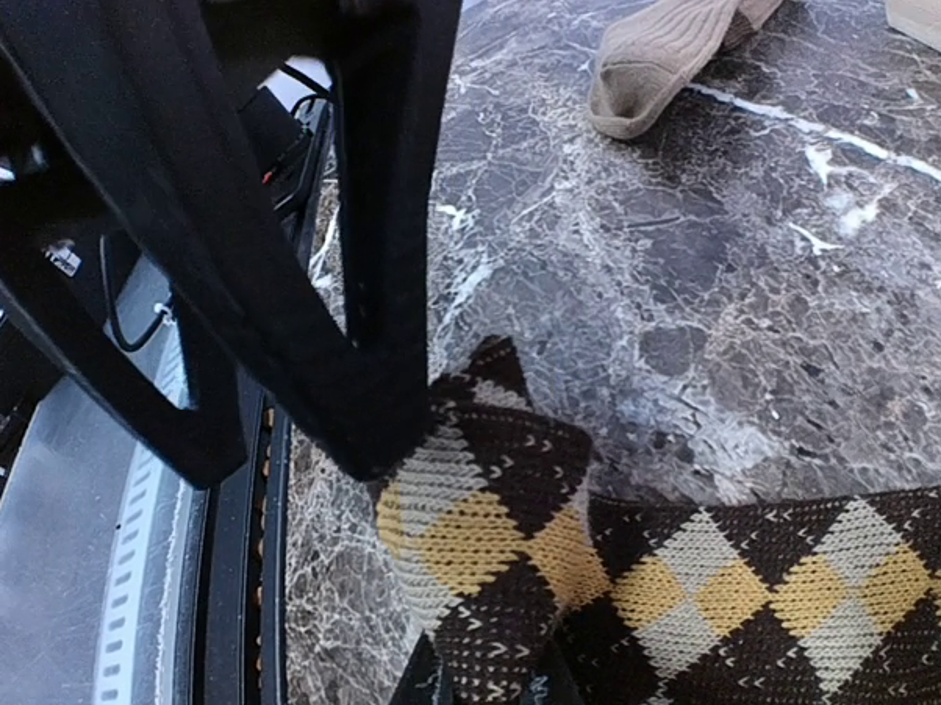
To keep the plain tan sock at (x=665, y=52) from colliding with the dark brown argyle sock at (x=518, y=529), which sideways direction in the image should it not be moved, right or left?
left
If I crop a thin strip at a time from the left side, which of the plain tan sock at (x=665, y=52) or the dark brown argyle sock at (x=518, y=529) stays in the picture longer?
the plain tan sock
